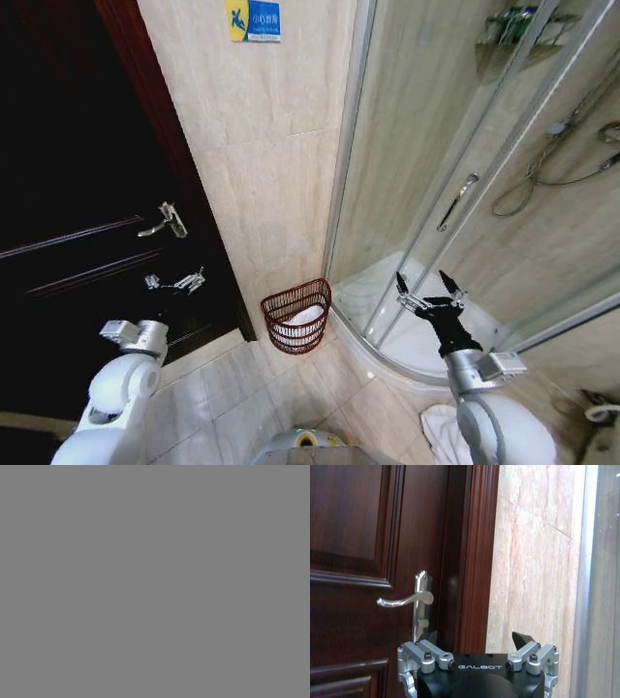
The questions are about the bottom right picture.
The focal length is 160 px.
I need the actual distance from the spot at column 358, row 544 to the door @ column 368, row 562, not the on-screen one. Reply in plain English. The actual distance between the spot at column 358, row 544 and the door @ column 368, row 562 is close to 1.3 in.
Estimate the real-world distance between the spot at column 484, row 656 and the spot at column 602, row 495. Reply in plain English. The segment joining the spot at column 484, row 656 and the spot at column 602, row 495 has a length of 31.5 in.
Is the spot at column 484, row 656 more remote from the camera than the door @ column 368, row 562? No.
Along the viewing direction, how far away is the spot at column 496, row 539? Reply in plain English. As far as I can tell, the spot at column 496, row 539 is 16.3 in from the camera.
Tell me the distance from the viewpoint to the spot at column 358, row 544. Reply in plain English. The z-distance from the camera to the spot at column 358, row 544 is 13.4 in.
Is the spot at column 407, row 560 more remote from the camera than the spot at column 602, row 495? No.
